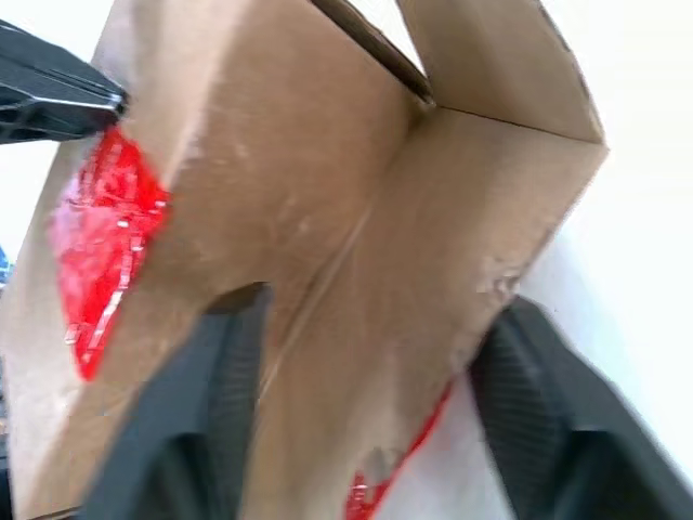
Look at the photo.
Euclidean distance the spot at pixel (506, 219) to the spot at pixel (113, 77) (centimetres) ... 11.3
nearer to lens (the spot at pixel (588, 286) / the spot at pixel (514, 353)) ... spot at pixel (514, 353)
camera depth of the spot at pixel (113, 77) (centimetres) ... 11.9
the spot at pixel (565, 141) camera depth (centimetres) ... 7.3
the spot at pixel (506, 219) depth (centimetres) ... 7.6
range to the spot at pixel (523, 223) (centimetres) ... 7.3
